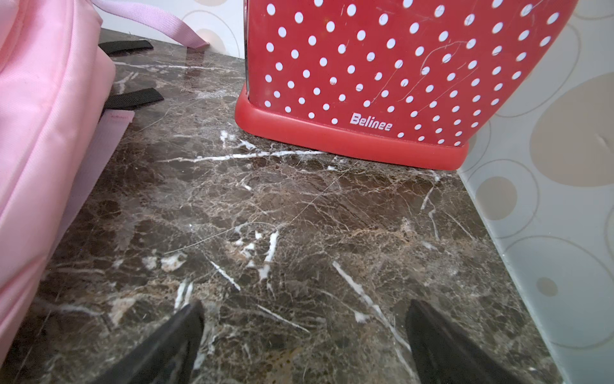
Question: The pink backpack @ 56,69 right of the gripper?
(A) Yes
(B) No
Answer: B

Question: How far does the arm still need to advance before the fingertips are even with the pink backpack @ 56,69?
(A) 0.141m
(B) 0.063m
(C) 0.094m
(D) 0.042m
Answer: C

